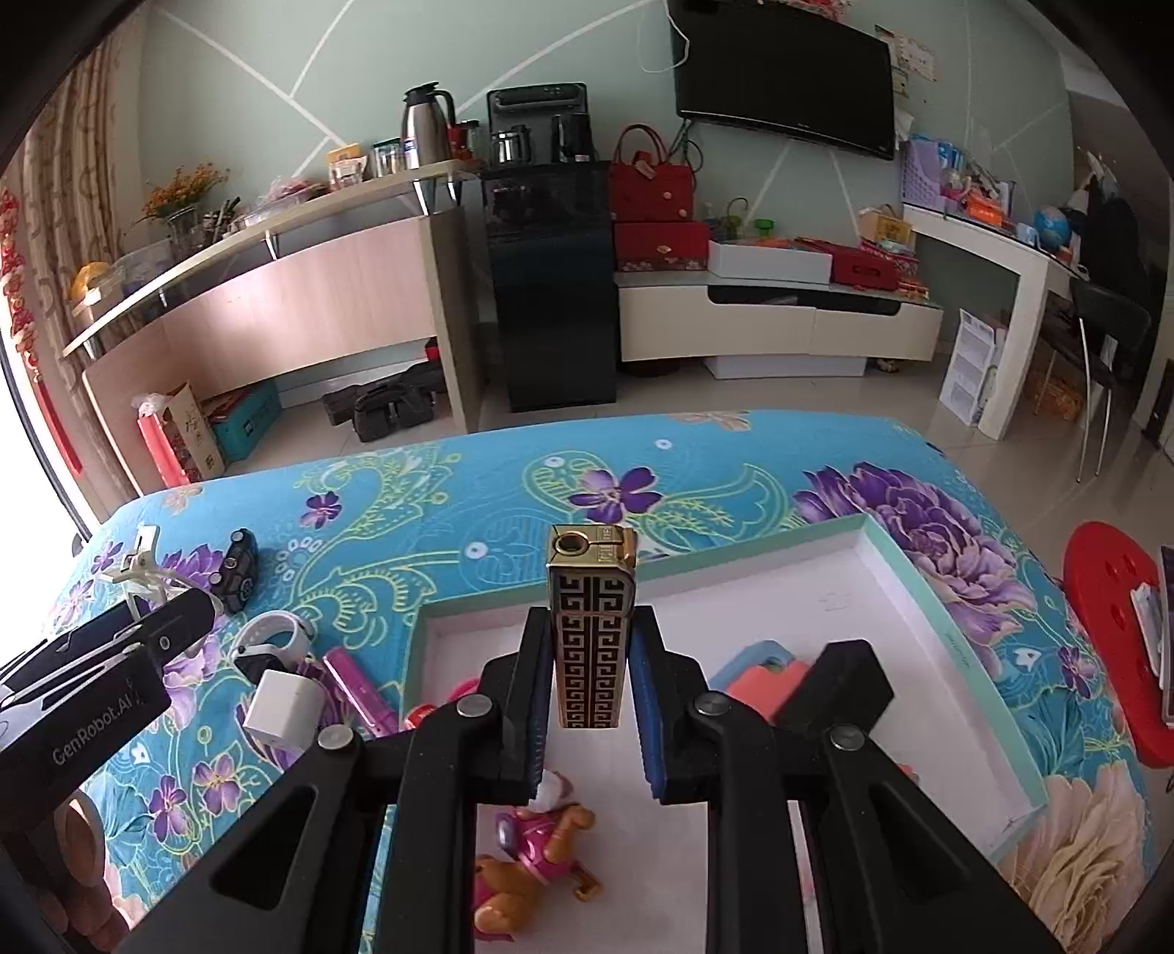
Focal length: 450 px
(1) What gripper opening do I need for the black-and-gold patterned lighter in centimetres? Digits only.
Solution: 1.8
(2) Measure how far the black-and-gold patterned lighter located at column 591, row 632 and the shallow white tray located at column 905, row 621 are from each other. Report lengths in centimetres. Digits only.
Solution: 23.7
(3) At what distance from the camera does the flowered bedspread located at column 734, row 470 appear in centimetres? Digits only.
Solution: 34.4
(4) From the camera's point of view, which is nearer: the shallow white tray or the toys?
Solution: toys
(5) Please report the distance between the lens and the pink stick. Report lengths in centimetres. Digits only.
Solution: 22.1
